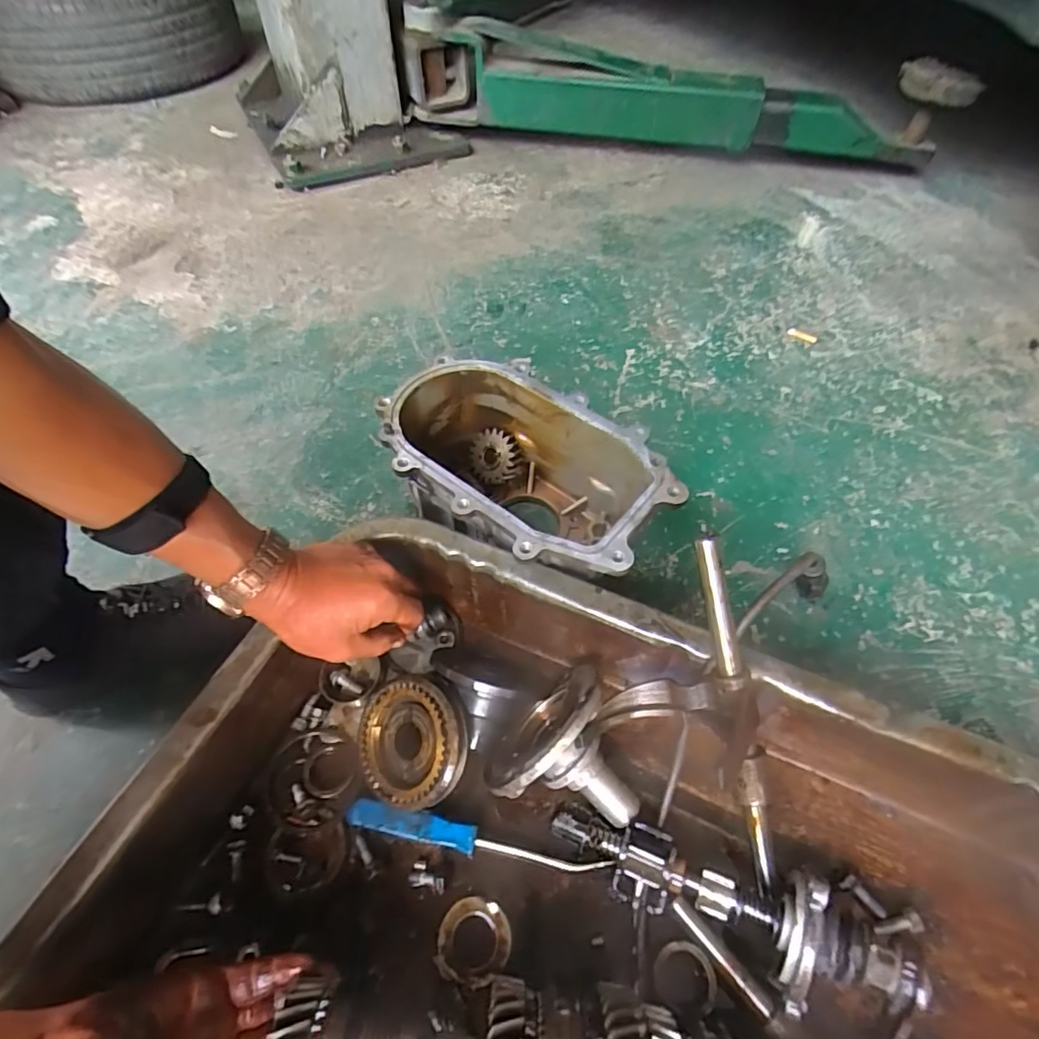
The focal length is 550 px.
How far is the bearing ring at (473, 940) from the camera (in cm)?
37.9
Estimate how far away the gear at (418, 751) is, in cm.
41.5
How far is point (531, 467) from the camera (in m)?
0.46
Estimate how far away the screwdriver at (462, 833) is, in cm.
40.4
